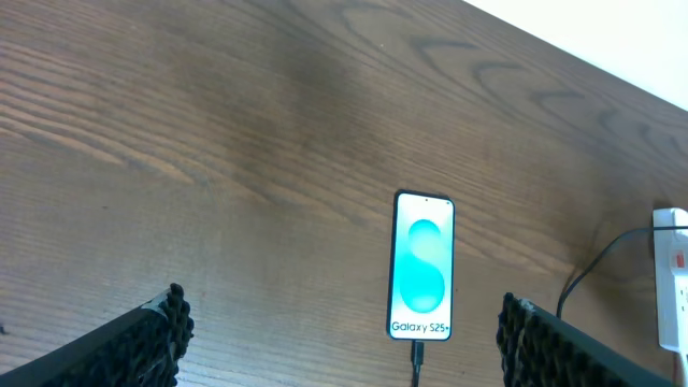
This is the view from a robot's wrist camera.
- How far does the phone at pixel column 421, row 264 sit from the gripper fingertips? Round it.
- about 31 centimeters
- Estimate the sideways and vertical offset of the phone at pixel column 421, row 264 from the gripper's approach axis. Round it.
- right by 8 centimeters and down by 17 centimeters
